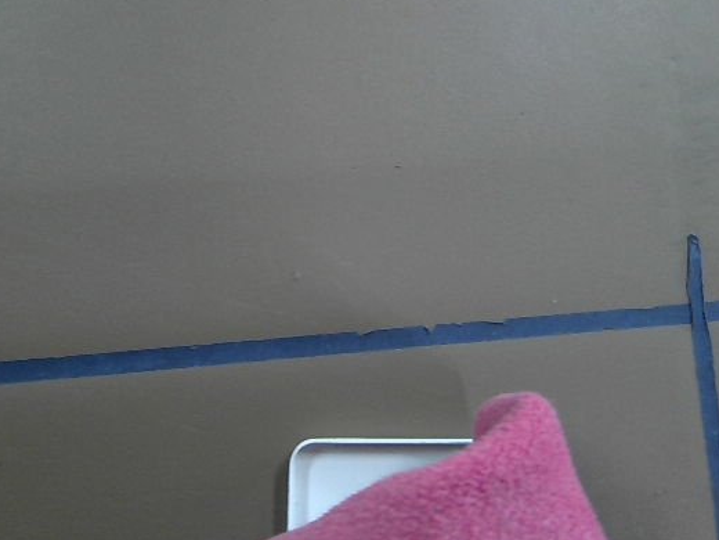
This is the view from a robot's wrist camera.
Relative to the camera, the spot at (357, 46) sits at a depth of 31 cm.
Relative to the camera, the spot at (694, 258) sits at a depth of 32 cm.
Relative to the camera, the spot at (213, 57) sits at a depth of 31 cm.
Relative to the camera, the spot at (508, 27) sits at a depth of 32 cm.
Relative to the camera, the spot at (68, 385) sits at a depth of 29 cm.
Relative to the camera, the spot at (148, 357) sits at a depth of 29 cm.
